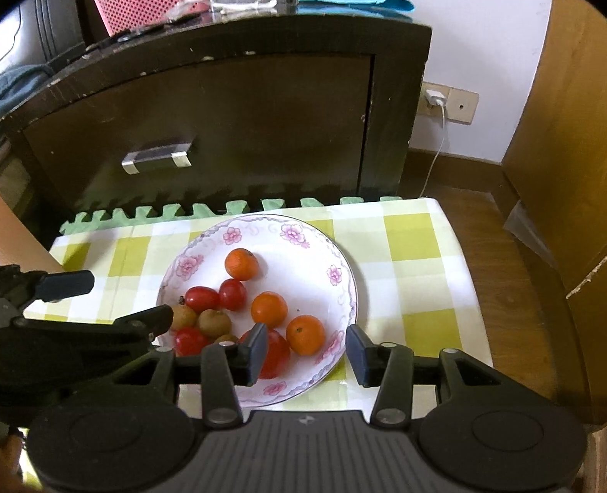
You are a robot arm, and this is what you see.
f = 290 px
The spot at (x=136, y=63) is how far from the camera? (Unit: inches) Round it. around 8 inches
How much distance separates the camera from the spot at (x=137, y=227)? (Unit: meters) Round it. around 0.34 meters
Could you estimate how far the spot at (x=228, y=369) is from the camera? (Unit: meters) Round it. around 0.08 meters
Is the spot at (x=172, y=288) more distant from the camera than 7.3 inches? yes
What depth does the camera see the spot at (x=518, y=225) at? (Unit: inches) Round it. around 25 inches
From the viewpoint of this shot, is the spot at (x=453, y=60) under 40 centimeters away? no
